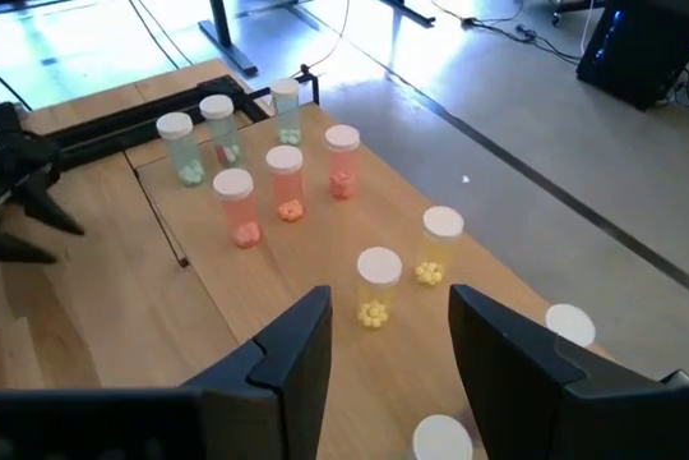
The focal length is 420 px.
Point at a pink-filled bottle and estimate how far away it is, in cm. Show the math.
Position in the image: (231, 180)
Opposite edges: (224, 211), (257, 203)
Size in pixels = √((257 - 224)² + (211 - 203)²) = 34 px
True size ≈ 2.3 cm
Depth = focal length · true size / size in pixels = 420 · 2.3 / 34 = 28.4 cm
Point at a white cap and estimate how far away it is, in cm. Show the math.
Position in the image: (442, 441)
Opposite edges: (412, 437), (470, 437)
Size in pixels = 470 - 412 = 58 px
True size ≈ 2.6 cm
Depth = focal length · true size / size in pixels = 420 · 2.6 / 58 = 18.8 cm
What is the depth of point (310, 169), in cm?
38.9
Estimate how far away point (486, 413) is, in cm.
8.3
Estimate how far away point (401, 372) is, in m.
0.267
